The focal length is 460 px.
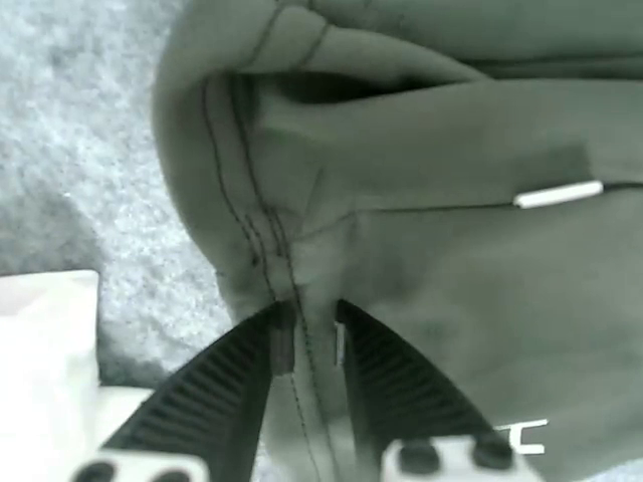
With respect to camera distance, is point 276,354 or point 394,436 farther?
point 276,354

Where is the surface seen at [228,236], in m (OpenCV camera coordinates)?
(-0.022, 0.000, 0.119)

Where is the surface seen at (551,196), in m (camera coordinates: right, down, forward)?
(0.060, -0.011, 0.116)

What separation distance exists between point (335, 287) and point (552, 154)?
0.211 feet

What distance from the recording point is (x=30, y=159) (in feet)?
0.40

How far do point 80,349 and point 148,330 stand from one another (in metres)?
0.02

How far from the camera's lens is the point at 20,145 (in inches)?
4.68

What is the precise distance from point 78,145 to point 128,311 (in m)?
0.05

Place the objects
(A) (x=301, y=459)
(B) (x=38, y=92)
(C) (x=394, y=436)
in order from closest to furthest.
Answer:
(C) (x=394, y=436) < (B) (x=38, y=92) < (A) (x=301, y=459)

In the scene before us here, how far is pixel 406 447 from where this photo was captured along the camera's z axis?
76 millimetres

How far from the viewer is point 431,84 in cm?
10.5

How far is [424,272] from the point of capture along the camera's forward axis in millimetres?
127

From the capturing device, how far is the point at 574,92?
0.10 m

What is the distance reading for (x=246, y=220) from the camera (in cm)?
11.7

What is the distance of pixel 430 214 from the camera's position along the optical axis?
0.12m

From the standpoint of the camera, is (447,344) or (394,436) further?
(447,344)

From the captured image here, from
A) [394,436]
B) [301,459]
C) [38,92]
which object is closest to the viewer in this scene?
[394,436]

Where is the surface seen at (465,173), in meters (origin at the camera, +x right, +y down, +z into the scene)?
(0.038, -0.016, 0.115)

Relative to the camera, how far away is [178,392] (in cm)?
9.3

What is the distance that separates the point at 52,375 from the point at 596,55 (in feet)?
0.56

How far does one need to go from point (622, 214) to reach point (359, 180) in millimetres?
68

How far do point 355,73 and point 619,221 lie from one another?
0.08 m
